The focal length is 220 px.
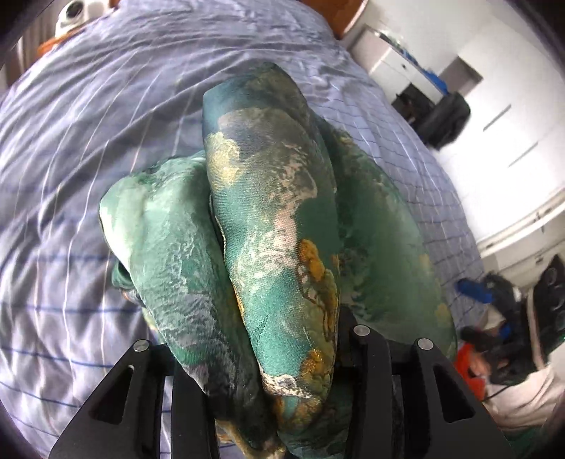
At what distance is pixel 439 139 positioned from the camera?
5.160 ft

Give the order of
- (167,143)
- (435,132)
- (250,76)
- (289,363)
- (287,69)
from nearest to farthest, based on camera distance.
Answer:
(289,363), (250,76), (167,143), (287,69), (435,132)

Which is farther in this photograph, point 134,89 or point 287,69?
point 287,69

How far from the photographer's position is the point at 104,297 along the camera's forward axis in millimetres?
150

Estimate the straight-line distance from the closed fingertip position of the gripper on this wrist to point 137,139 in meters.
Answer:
0.260

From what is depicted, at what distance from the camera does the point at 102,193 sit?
0.182 m

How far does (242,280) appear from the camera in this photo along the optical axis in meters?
0.074

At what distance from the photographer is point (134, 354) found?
6.0 cm

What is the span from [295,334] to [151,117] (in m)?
0.320

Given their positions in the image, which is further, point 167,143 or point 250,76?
point 167,143

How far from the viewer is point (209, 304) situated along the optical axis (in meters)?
0.069

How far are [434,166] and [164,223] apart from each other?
0.827 meters

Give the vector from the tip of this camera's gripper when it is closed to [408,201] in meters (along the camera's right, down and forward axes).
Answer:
(0.272, -0.107, 0.272)

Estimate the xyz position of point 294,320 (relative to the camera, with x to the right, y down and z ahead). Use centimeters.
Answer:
(0.5, 2.8, 6.7)

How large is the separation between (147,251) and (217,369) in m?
0.053

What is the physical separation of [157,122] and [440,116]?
6.738 ft

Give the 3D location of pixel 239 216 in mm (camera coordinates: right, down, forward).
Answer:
(-15, -6, 77)

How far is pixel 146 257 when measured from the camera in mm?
75

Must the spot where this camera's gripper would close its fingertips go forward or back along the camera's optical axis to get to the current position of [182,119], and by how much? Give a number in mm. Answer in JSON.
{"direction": "forward", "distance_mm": 132}

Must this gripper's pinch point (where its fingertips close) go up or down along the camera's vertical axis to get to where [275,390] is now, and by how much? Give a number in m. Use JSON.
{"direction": "down", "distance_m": 0.019}

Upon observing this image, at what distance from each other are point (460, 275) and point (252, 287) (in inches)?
21.79

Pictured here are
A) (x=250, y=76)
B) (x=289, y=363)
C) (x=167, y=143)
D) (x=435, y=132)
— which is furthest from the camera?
(x=435, y=132)

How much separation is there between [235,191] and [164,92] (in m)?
0.339

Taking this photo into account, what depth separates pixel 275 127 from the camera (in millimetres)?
80

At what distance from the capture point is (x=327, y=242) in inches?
3.10

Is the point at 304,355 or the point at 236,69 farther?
the point at 236,69

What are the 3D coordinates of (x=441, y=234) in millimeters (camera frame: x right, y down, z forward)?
(378, -1, 412)
